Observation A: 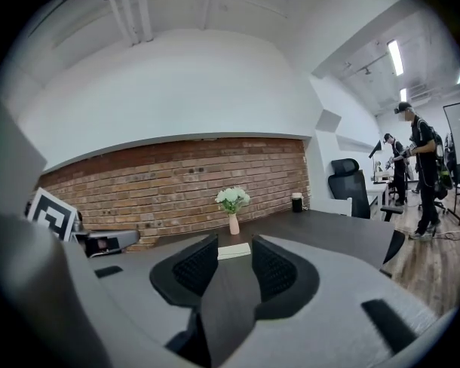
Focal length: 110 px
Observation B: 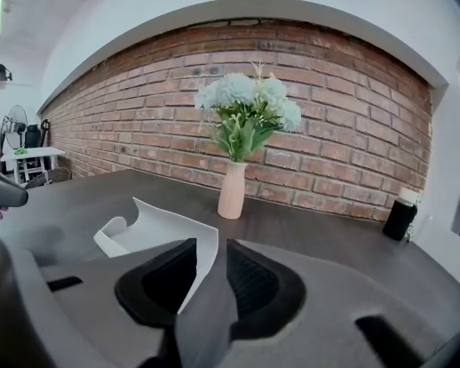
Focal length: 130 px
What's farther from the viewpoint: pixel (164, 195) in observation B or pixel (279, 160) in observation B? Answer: Pixel (279, 160) in observation B
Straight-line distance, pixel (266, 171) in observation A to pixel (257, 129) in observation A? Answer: 362 millimeters
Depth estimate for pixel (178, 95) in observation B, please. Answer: 443 millimeters
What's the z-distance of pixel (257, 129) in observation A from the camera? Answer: 787 millimeters
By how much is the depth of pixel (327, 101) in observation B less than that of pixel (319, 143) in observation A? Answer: 537 millimeters
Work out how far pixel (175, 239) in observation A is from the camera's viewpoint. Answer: 673 millimeters
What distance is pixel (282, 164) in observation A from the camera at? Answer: 992 millimeters
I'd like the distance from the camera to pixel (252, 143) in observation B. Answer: 235 millimeters
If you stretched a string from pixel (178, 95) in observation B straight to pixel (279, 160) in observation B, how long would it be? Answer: 453 millimeters
